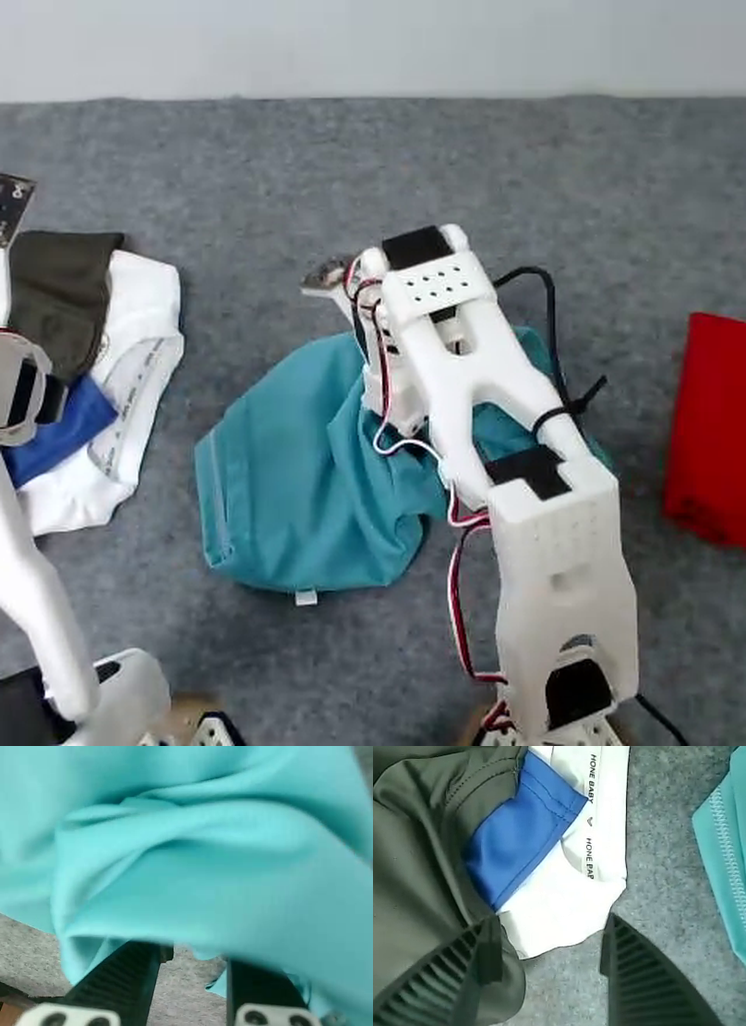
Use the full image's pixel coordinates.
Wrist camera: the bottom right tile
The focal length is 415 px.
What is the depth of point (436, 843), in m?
0.23
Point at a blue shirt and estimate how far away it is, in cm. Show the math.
Pixel: (516, 828)
Edges: (475, 886), (558, 775)
Apparent size = √((558 - 475)² + (886 - 775)²) = 139 px
Real size ≈ 8.1 cm
Distance from the camera = focal length · real size / apparent size = 415 · 8.1 / 139 = 24.2 cm
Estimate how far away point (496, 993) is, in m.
0.23
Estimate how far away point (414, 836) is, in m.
0.22
